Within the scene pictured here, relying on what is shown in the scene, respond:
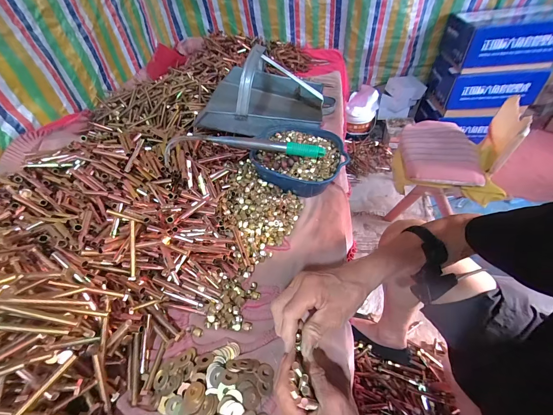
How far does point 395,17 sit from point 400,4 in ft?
0.213

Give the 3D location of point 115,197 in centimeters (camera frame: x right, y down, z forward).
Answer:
(-34.1, -2.0, 53.5)

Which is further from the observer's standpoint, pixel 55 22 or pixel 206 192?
pixel 55 22

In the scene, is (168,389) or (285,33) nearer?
(168,389)

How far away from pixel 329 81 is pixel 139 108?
800 mm

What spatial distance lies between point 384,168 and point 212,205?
1149 mm

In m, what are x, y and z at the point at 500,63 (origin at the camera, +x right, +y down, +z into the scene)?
(1.057, -0.679, 1.195)

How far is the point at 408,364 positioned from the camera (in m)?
0.730

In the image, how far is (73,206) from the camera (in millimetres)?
520

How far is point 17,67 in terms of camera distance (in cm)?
75.9

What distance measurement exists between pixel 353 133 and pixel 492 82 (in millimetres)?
684

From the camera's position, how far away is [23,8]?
30.17 inches

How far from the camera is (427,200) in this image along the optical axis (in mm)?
1104

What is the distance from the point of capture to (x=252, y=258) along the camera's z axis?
49.8 cm

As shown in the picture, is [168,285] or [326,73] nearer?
[168,285]

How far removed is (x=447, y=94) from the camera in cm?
132.8

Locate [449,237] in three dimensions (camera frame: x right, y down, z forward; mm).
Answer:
(262, 46, 383)

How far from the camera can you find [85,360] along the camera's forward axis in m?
0.370

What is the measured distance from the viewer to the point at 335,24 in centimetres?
138.8

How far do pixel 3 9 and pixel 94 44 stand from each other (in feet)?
1.004

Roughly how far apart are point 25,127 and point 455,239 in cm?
118.8

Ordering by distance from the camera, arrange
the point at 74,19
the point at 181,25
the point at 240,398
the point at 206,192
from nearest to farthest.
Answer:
the point at 240,398
the point at 206,192
the point at 74,19
the point at 181,25

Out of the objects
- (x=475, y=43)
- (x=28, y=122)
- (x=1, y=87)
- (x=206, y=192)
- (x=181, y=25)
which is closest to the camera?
(x=206, y=192)
